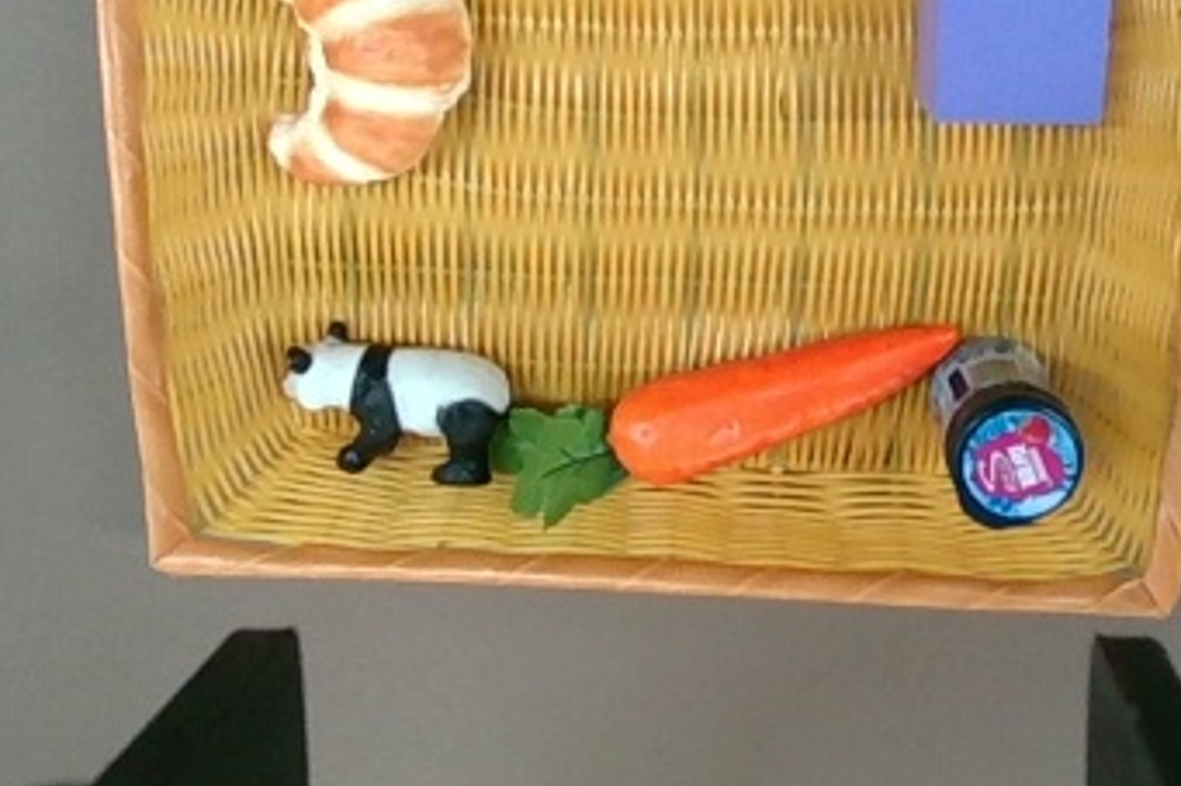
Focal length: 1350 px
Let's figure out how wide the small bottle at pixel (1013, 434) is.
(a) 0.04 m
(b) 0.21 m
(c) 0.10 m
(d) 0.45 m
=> (a)
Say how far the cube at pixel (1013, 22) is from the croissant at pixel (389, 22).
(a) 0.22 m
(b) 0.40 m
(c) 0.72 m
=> (a)
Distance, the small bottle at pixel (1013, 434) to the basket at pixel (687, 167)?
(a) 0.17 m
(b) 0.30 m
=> (a)
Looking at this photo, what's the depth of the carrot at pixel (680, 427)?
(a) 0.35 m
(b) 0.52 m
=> (b)
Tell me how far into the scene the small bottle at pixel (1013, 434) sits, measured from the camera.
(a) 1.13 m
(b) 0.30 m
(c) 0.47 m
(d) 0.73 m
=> (c)
